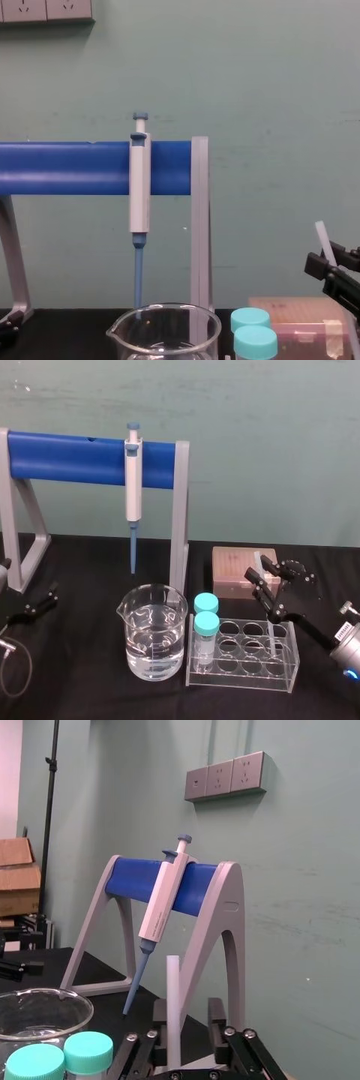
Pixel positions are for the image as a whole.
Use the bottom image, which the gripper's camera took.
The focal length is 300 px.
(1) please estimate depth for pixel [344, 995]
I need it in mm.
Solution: Roughly 605 mm
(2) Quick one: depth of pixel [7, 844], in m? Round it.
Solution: Roughly 1.69 m
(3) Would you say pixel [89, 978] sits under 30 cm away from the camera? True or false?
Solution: False
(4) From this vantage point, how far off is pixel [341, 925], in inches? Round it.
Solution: Roughly 24 in
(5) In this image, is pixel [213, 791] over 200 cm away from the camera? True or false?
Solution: False
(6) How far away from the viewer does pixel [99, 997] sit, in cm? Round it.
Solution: Roughly 55 cm
